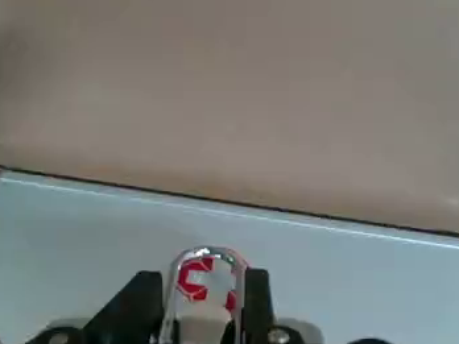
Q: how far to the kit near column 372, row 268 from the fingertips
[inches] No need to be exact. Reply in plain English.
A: 3 inches in a straight line.
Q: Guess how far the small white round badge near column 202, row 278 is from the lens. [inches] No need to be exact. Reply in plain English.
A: I'd say 7 inches.
